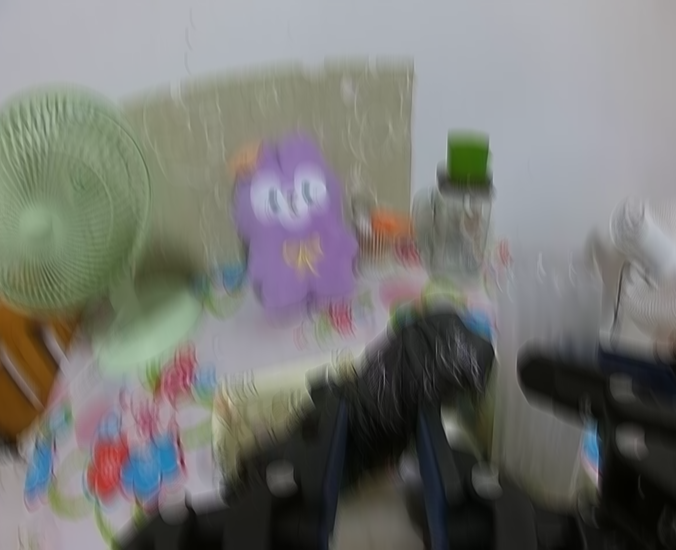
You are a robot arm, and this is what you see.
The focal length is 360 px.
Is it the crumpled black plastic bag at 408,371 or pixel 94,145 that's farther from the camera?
pixel 94,145
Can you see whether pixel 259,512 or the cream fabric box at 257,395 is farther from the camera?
the cream fabric box at 257,395
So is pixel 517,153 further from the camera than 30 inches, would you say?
no
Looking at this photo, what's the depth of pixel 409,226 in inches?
about 17.1 inches
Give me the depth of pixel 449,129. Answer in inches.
about 19.4 inches
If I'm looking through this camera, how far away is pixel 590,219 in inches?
about 24.9 inches
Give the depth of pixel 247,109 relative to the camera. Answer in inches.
about 16.8 inches
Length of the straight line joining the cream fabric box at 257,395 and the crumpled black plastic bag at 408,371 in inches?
about 5.3 inches
